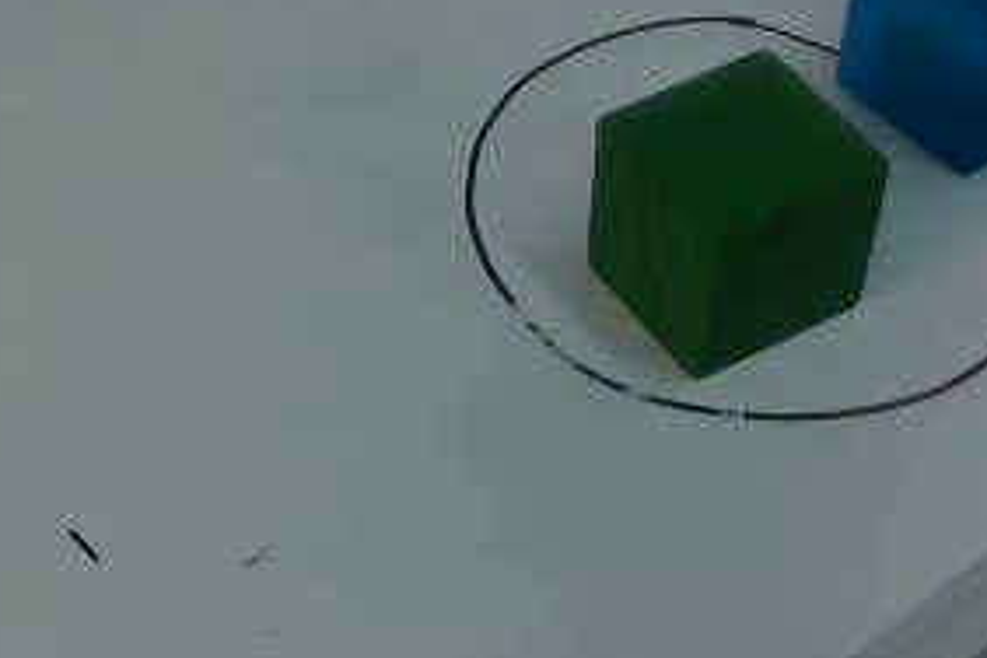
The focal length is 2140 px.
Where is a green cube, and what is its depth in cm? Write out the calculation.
Position in the image: (736, 194)
Opposite edges: (595, 272), (876, 147)
Apparent size = √((876 - 595)² + (272 - 147)²) = 308 px
Physical size ≈ 7.5 cm
Distance = focal length · physical size / apparent size = 2140 · 7.5 / 308 = 52.1 cm
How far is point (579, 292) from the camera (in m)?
0.550
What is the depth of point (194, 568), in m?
0.496
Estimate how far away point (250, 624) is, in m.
0.485
